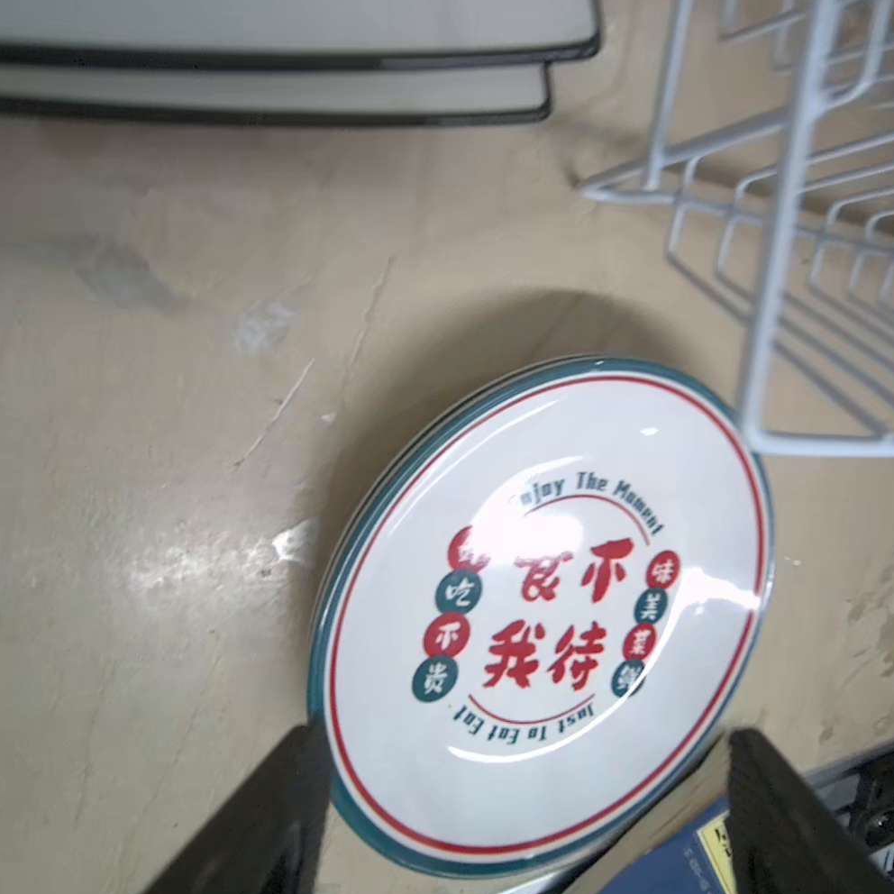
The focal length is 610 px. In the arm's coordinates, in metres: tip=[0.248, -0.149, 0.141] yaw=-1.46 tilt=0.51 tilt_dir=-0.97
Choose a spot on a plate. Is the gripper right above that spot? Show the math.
Plate: pixel (539, 611)
Spot straight below the gripper: (369, 525)
Gap right in the image ≈ 0.069 m
Gap up in the image ≈ -0.056 m
Image right, in the arm's axes = (cos(yaw), sin(yaw)) = (cos(-1.46), sin(-1.46)) = (0.111, -0.994)
Image up, in the arm's axes = (-sin(yaw), cos(yaw)) = (0.994, 0.111)
Move = gap right × image right + gap up × image up = 0.069 × (0.111, -0.994) + (-0.056) × (0.994, 0.111) = (-0.048, -0.075) m
New position = tip + move = (0.248, -0.149) + (-0.048, -0.075) = (0.200, -0.224) m
Distance to move = √((-0.048)² + (-0.075)²) = 0.089 m
Lined up (within 0.02 m)? 0.089 ≥ 0.02, so no
